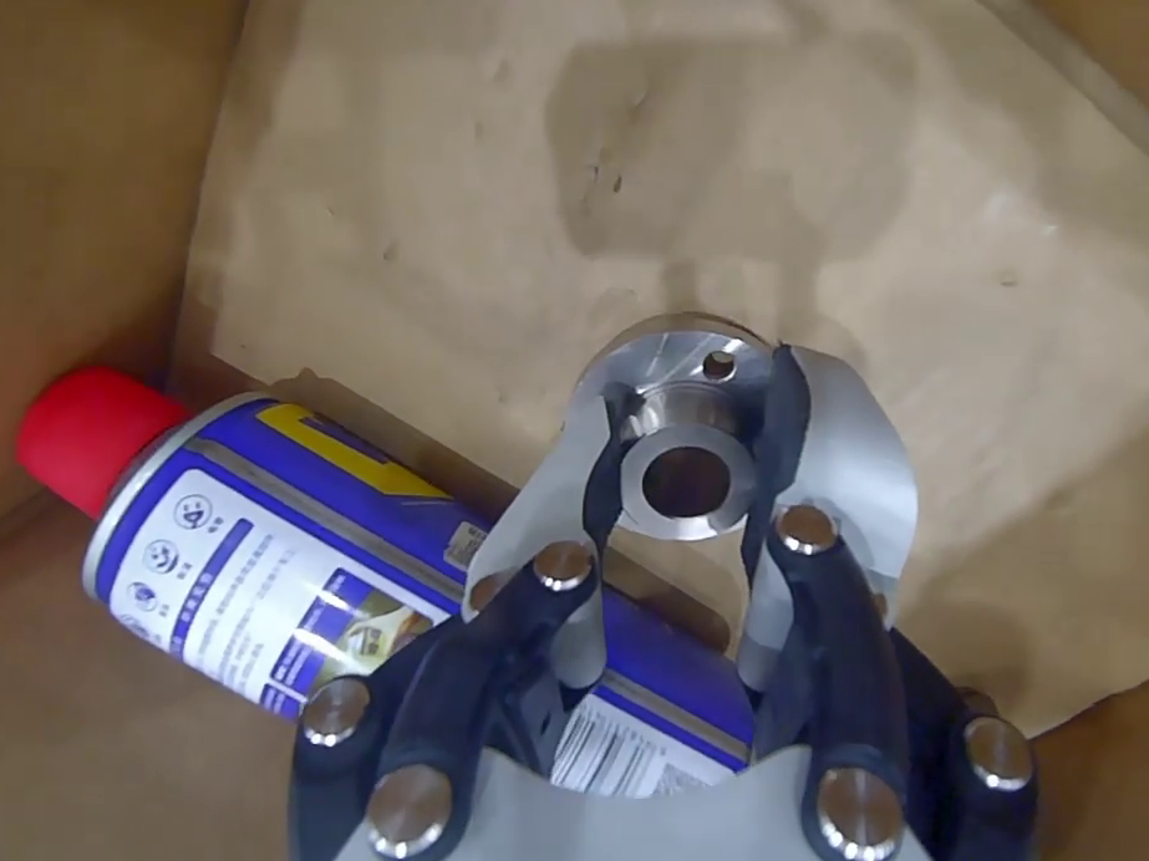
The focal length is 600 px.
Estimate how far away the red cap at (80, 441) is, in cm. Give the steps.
True size ≈ 3.2 cm
Edge pixels: (43, 483), (137, 380)
Size in pixels = √((137 - 43)² + (483 - 380)²) = 139 px
Distance from the camera = focal length · true size / size in pixels = 600 · 3.2 / 139 = 13.8 cm
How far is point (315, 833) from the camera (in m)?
0.06
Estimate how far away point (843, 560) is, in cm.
8.4
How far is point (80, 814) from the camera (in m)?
0.12
